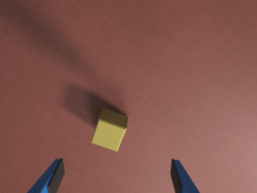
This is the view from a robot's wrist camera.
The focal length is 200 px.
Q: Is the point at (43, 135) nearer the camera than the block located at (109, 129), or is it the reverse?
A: block located at (109, 129)
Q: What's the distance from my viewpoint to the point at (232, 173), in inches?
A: 9.7
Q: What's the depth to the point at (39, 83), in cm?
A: 22.0
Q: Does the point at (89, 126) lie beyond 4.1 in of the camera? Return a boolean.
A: True
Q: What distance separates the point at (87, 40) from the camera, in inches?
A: 8.0
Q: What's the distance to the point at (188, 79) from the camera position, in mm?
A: 210
